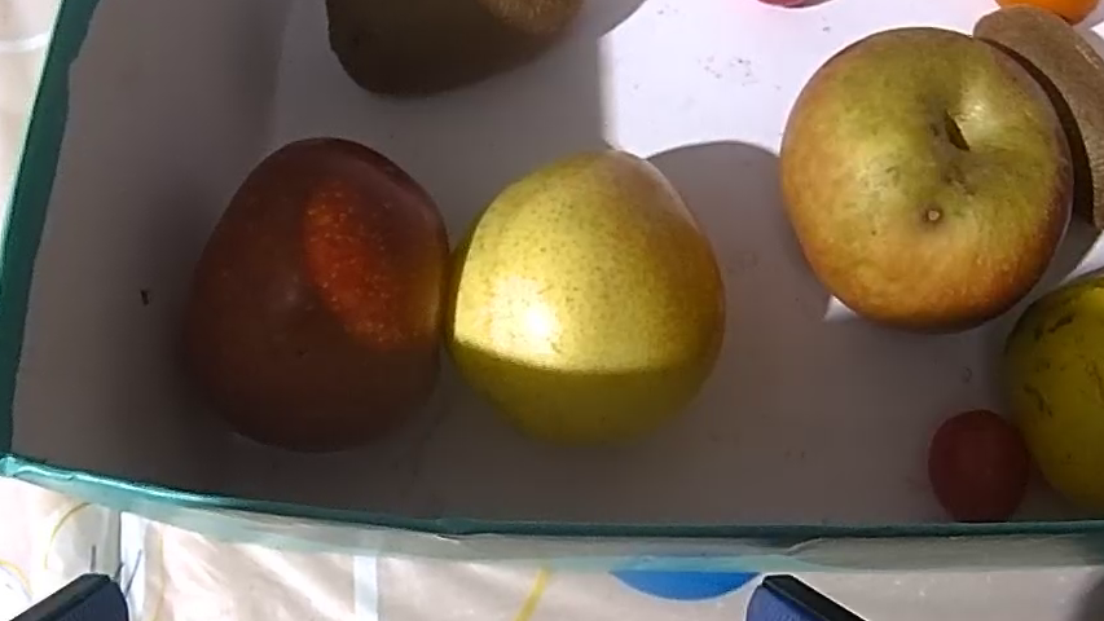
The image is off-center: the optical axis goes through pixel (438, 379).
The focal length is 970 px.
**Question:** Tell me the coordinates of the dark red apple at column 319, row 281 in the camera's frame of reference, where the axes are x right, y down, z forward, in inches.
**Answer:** (-0.9, -0.5, 7.4)

